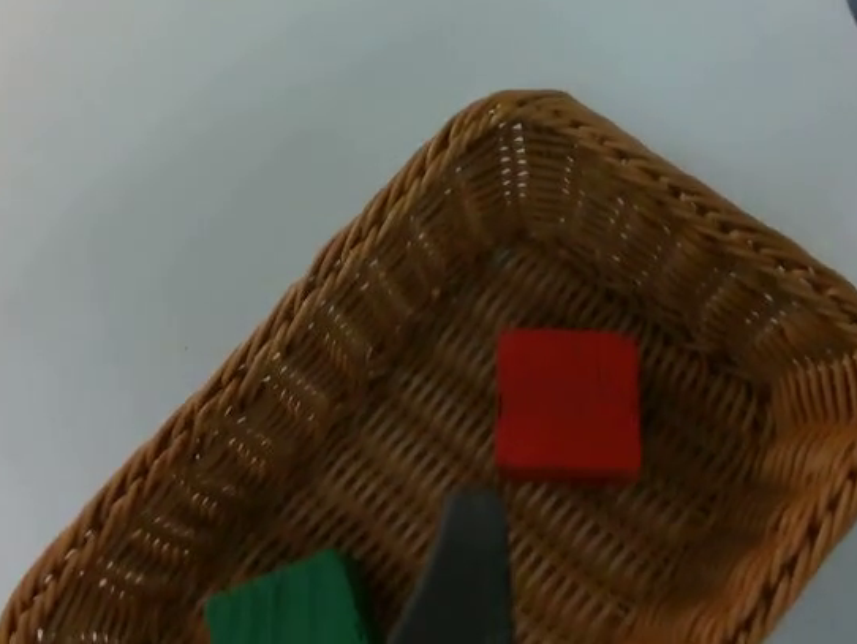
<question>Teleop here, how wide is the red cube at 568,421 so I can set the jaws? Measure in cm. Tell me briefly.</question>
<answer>I'd put it at 4.6 centimetres.</answer>
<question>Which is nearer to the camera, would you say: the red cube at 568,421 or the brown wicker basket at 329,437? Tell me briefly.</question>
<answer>That's the red cube.</answer>
